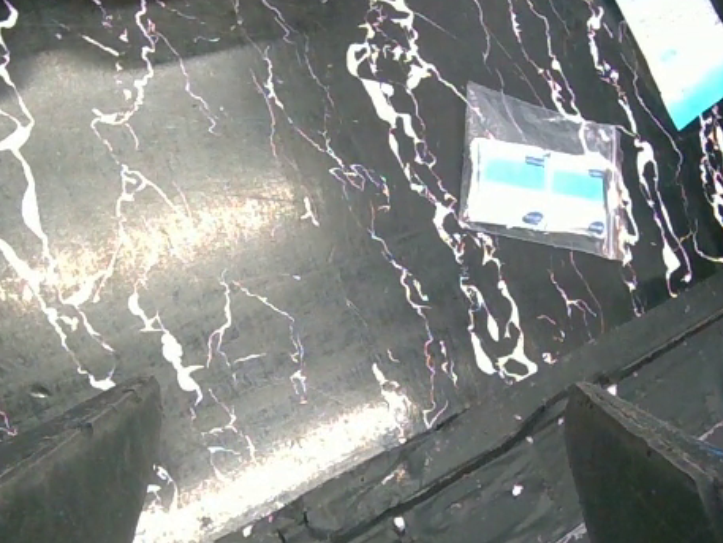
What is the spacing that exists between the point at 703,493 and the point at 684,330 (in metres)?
0.42

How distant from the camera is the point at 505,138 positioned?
1.377 ft

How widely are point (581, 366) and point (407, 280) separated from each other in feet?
0.43

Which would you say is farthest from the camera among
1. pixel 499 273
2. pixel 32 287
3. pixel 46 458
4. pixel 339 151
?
pixel 499 273

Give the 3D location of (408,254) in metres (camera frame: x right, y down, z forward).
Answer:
(0.027, -0.009, 0.385)

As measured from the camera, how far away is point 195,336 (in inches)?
12.79

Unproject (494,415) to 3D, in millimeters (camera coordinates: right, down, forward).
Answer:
(77, 83, 391)

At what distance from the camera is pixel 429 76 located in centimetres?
41.6

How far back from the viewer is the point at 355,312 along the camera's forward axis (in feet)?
1.19

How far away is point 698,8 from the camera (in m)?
0.51

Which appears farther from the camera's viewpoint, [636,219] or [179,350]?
[636,219]

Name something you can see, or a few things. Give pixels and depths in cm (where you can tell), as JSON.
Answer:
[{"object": "small clear packet", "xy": [546, 189]}, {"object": "blue packet", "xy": [665, 7], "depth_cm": 50.0}]

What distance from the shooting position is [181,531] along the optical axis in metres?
0.30

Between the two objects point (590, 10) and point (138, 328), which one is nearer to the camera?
point (138, 328)

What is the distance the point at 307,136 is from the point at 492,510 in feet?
0.76

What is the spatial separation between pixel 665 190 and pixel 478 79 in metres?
0.17

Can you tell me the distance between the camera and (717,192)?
20.18 inches

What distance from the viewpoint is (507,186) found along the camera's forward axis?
0.41 metres
